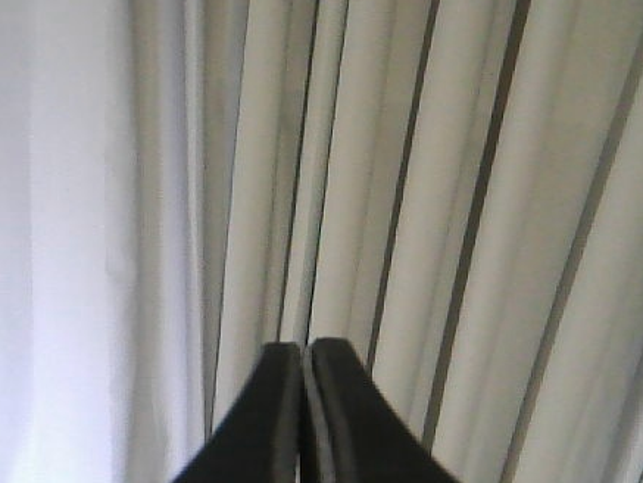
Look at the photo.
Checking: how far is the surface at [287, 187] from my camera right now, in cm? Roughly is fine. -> Approximately 106cm
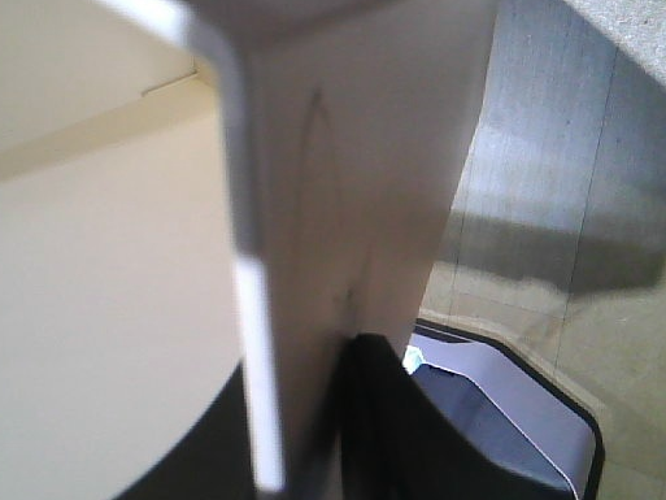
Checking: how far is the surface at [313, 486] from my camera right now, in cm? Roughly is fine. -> Approximately 11cm
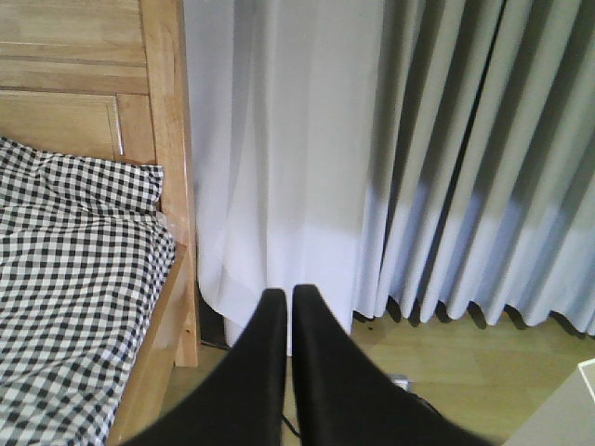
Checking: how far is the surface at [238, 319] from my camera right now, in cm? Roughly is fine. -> Approximately 119cm
